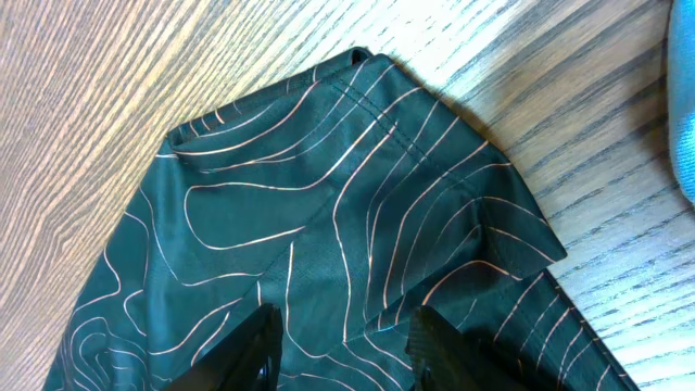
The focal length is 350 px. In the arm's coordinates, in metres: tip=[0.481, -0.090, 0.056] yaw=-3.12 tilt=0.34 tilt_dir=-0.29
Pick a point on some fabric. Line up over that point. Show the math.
Fabric: pixel (329, 204)
Going straight down, the gripper lands at: (387, 238)
Gap right in the image ≈ -0.025 m
Gap up in the image ≈ 0.012 m
Image right, in the arm's axes = (cos(yaw), sin(yaw)) = (cos(-3.12), sin(-3.12)) = (-1.000, -0.022)
Image up, in the arm's axes = (-sin(yaw), cos(yaw)) = (0.022, -1.000)
Move = gap right × image right + gap up × image up = -0.025 × (-1.000, -0.022) + 0.012 × (0.022, -1.000) = (0.025, -0.011) m
Target = tip + move = (0.481, -0.090) + (0.025, -0.011) = (0.506, -0.101) m
Length of the move = √(0.025² + (-0.011)²) = 0.027 m
Already lined up (within 0.02 m)? 0.027 ≥ 0.02, so no
